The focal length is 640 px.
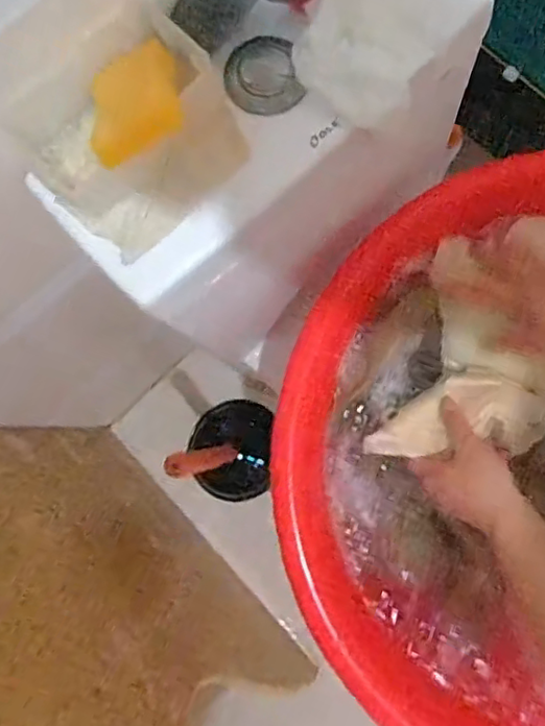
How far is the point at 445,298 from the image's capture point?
58.0 centimetres

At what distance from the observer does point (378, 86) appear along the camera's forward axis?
42.3 centimetres

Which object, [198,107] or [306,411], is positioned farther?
[306,411]

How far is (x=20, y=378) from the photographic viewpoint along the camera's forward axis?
43.00 inches

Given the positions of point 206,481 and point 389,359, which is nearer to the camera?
point 389,359

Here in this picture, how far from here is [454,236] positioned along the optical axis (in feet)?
1.966

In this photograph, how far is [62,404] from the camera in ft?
3.680

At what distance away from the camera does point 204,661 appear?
2.556 ft

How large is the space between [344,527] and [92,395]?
0.680 m

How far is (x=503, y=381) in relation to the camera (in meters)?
0.574

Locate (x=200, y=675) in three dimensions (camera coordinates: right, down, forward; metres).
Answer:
(-0.073, 0.332, 0.753)

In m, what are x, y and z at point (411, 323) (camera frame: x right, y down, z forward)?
(0.130, -0.037, 0.586)

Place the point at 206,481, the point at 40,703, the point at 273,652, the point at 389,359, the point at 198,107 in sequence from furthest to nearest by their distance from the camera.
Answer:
the point at 206,481, the point at 273,652, the point at 389,359, the point at 40,703, the point at 198,107

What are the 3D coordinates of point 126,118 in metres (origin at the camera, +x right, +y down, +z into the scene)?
(-0.096, -0.163, 0.420)

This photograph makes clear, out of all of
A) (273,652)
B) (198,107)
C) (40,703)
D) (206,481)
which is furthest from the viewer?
(206,481)

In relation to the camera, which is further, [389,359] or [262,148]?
[389,359]

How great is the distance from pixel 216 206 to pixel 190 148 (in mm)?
42

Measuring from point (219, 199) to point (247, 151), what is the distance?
0.039m

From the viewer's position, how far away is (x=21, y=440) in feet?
2.709

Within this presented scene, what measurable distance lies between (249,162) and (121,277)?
117 mm

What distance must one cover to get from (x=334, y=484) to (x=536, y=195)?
330 mm

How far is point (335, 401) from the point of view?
1.934 ft

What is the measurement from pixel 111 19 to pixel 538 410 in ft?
1.525
